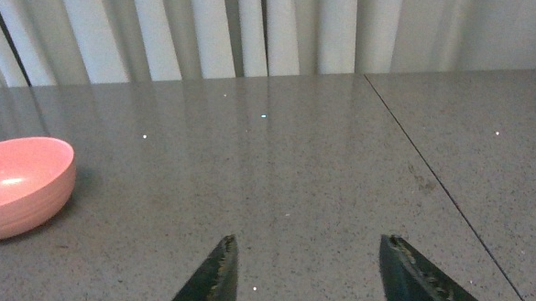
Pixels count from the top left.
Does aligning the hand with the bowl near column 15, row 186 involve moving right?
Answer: No
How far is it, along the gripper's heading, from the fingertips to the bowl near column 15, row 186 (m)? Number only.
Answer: 0.252
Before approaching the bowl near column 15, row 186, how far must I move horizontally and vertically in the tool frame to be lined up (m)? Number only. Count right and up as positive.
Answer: [-0.285, -0.152]
